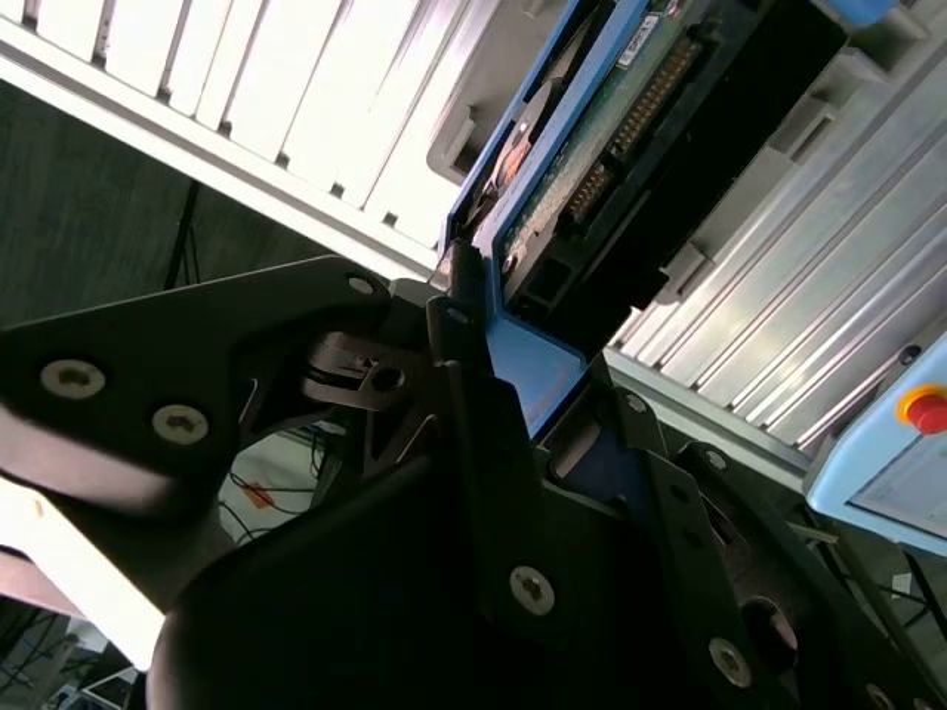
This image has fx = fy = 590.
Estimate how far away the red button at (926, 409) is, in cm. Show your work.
Physical size ≈ 2.8 cm
Endpoints: (926, 395), (926, 434)
Size in the image = 434 − 395 = 39 px
Depth = focal length × physical size ÷ size in the image = 590 × 2.8 ÷ 39 = 42.4 cm
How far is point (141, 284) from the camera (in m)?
1.304
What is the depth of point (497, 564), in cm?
6.8
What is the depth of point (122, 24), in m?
0.343
